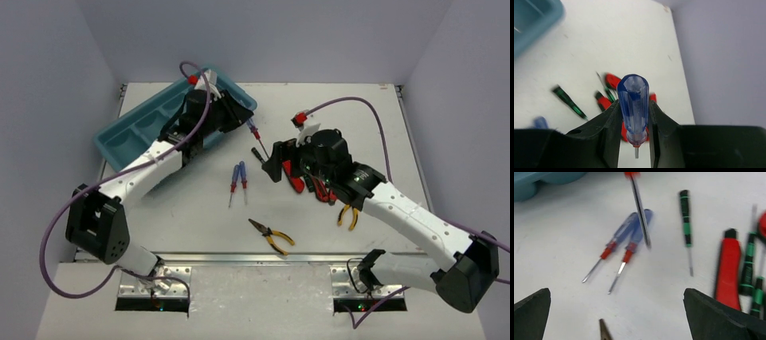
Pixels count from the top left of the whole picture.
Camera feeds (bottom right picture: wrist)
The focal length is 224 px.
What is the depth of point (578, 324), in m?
0.397
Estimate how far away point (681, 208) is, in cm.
38.3
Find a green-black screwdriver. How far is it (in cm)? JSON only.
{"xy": [684, 219], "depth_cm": 37.0}
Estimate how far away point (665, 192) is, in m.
0.402
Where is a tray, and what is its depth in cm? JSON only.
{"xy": [520, 176], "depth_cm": 39.5}
